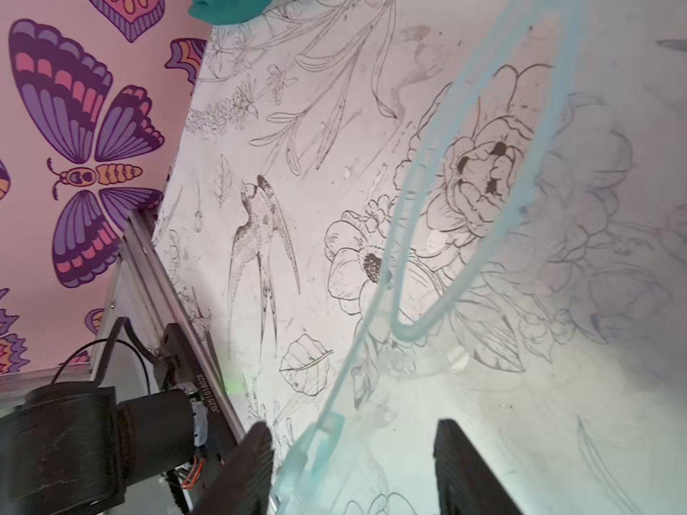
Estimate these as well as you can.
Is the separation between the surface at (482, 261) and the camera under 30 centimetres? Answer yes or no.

Yes

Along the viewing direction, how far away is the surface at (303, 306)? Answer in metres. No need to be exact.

Roughly 0.26 metres from the viewpoint.

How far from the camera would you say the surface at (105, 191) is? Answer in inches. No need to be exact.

Maybe 20 inches.

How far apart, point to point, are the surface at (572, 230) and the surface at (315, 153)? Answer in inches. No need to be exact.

It comes to 7 inches.

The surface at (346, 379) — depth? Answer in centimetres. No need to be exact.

Estimated at 23 centimetres.

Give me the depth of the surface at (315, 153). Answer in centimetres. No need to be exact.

Depth: 26 centimetres.

